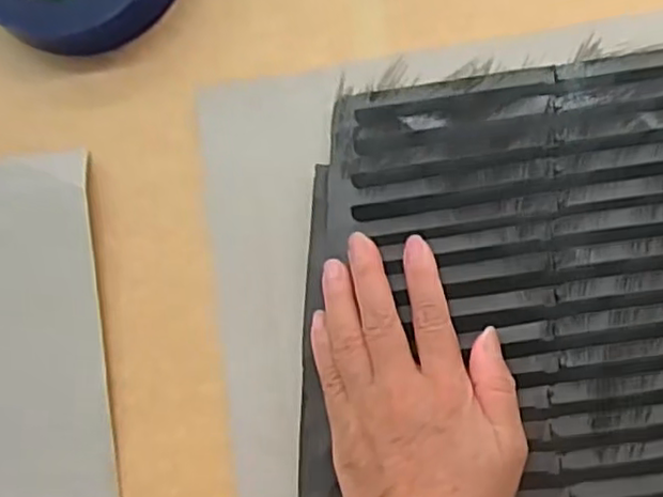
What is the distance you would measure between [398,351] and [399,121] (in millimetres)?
130

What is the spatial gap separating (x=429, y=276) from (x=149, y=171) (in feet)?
0.583

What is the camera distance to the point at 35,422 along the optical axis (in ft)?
1.401

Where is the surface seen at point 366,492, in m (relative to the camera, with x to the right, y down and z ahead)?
(0.018, 0.119, 0.329)

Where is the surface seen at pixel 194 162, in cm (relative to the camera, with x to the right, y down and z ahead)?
(-7.3, -4.5, 43.6)

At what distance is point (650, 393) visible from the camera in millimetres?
322

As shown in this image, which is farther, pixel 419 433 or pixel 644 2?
pixel 644 2

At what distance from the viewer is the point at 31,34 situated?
1.444 ft

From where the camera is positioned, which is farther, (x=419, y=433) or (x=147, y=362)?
(x=147, y=362)

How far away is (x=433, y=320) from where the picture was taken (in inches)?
13.93

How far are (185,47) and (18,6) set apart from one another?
84 mm

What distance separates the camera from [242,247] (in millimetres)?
405

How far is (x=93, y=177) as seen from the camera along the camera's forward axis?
438 mm

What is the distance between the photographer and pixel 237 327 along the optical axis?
1.300 ft

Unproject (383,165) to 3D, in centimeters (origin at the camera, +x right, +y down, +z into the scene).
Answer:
(3.2, -4.4, 39.5)

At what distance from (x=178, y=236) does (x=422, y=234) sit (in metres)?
0.143

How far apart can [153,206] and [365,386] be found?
0.546ft

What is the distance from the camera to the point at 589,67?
0.379m

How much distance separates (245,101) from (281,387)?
16.4 cm

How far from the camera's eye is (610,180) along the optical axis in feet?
1.163
